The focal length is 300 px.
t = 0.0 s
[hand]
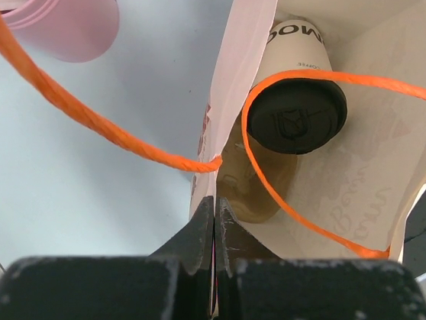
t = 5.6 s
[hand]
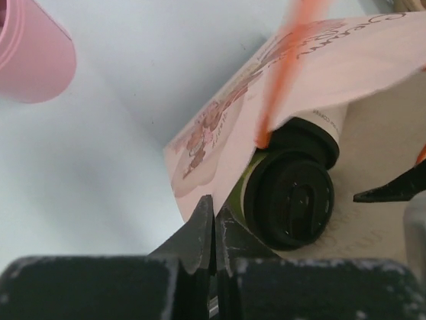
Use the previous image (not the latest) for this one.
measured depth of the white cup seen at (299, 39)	25.2 cm
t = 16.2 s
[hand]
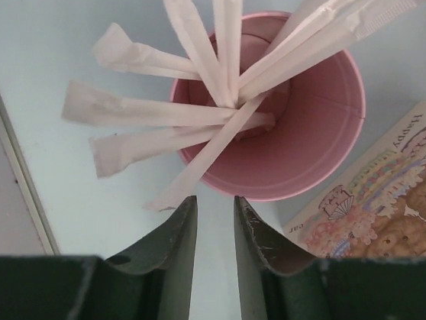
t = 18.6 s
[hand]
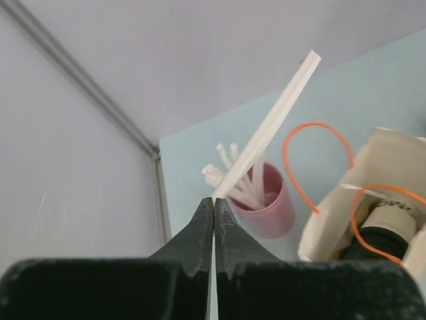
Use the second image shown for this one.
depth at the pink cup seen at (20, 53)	23.3 cm
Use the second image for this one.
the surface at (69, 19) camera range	35.0 cm
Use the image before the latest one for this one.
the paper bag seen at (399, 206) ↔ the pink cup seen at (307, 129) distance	9.9 cm
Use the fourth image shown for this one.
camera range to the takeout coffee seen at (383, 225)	45.9 cm
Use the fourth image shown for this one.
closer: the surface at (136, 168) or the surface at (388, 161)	the surface at (388, 161)
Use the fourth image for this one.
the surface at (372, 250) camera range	42.4 cm
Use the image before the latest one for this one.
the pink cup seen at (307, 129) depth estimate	22.4 cm
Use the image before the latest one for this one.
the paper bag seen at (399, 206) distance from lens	23.4 cm
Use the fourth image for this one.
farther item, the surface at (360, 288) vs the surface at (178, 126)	the surface at (178, 126)
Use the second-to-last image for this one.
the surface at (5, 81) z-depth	29.9 cm
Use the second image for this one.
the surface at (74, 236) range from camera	37.4 cm
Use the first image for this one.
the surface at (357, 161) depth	23.6 cm
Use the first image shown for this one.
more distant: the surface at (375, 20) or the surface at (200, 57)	the surface at (200, 57)
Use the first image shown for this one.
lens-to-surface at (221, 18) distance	35.5 cm
